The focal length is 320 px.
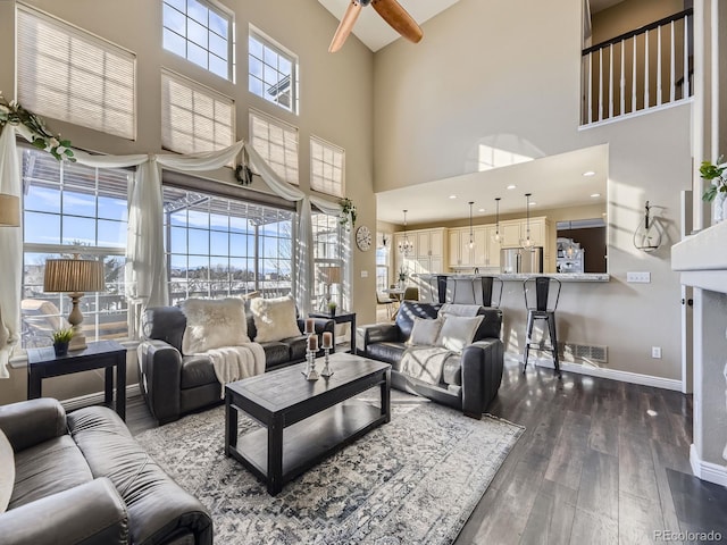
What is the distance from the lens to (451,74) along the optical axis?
4953 millimetres

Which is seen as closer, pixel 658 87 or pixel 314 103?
pixel 658 87

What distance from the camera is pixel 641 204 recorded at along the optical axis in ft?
11.3

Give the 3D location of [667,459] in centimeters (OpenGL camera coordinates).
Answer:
(195, -120, -203)

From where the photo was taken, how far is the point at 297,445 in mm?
2066

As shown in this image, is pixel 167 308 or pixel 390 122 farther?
pixel 390 122

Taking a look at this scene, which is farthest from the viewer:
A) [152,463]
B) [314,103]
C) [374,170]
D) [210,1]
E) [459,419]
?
[374,170]

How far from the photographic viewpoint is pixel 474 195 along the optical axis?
5996mm

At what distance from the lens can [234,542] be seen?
1.41 metres

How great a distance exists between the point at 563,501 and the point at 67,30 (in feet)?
16.6

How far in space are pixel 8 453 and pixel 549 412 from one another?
3323mm

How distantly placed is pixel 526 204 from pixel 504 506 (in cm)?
639

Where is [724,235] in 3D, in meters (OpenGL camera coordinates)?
(1.08, 0.11, -0.95)

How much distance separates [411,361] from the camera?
9.83 ft

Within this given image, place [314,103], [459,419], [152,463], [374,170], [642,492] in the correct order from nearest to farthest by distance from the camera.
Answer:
[152,463], [642,492], [459,419], [314,103], [374,170]

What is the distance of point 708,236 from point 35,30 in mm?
4603

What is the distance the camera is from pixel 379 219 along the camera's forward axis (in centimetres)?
891

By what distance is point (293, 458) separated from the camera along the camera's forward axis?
1931mm

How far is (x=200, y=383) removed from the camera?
266 centimetres

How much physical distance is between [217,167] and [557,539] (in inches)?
165

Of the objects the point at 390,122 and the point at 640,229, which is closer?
the point at 640,229

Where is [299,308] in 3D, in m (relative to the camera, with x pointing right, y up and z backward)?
(-0.94, -0.52, -4.62)

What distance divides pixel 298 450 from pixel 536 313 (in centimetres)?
315
